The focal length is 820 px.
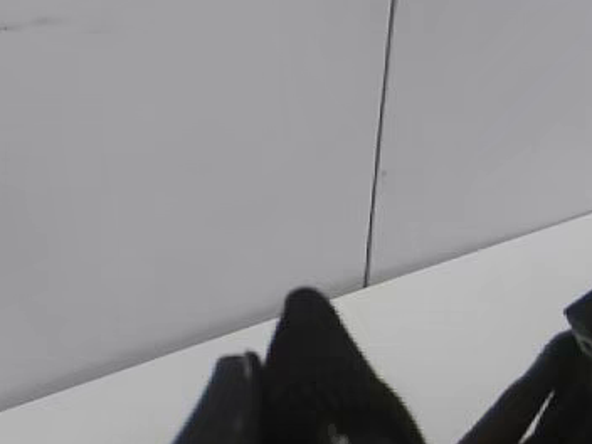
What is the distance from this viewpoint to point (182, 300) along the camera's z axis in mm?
558

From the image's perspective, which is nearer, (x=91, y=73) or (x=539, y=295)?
(x=91, y=73)

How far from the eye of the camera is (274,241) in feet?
1.91

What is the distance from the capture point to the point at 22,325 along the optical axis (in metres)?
0.50

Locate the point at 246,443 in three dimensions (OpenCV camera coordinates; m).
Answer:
(-0.005, 0.024, 0.091)

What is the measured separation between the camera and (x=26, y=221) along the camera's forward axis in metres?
0.47

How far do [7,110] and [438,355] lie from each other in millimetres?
317

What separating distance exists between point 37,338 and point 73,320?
24 mm

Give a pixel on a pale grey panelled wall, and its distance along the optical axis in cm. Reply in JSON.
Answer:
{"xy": [63, 71], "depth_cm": 44.5}

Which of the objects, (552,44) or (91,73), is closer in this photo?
(91,73)

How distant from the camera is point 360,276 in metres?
0.64

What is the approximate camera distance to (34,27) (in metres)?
0.43

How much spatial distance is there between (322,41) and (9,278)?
0.24 m

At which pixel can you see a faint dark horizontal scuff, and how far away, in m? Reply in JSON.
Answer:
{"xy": [19, 26], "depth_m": 0.422}

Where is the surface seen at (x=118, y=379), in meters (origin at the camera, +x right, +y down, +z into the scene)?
(-0.112, 0.099, 0.522)

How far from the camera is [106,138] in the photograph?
476 mm

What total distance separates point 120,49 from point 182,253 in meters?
0.15

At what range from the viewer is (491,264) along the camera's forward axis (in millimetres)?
671
